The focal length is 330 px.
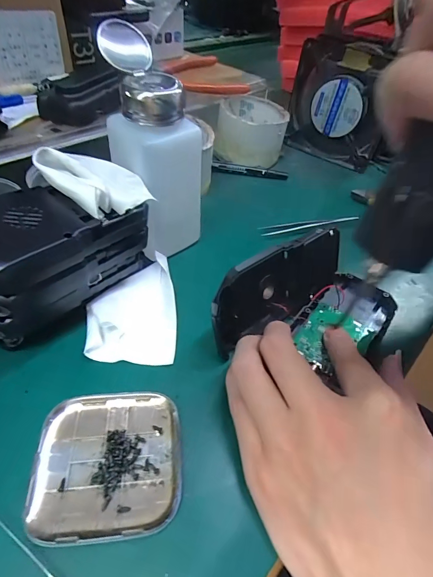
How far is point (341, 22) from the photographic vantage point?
0.431 metres

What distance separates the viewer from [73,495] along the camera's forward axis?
16.4 cm

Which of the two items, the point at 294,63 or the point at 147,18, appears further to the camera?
the point at 294,63

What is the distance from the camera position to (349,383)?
17.4cm

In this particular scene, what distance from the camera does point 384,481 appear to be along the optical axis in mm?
132

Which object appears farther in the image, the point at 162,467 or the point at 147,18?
the point at 147,18

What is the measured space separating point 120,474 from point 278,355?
10.2 cm

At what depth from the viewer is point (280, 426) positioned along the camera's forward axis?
0.153 m

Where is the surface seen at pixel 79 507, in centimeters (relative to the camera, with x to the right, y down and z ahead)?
(-6.7, 10.6, 16.0)

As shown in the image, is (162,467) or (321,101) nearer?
(162,467)

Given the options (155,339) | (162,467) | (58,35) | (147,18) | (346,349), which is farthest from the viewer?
(147,18)

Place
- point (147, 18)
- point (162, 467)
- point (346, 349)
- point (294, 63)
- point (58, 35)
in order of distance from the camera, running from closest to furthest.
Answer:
1. point (162, 467)
2. point (346, 349)
3. point (58, 35)
4. point (147, 18)
5. point (294, 63)

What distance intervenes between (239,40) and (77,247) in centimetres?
85.3

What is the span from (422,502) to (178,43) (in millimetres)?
541

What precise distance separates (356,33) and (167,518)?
0.565 m

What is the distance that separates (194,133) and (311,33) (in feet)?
1.611

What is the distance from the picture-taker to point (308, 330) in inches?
9.34

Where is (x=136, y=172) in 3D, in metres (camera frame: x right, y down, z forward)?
(-0.054, -0.078, 0.222)

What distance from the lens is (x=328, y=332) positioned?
22.9cm

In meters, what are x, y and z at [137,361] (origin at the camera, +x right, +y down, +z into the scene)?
(-0.051, 0.048, 0.215)

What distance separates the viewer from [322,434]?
14.5 cm

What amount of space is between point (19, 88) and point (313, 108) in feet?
1.047

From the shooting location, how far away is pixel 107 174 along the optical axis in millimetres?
213
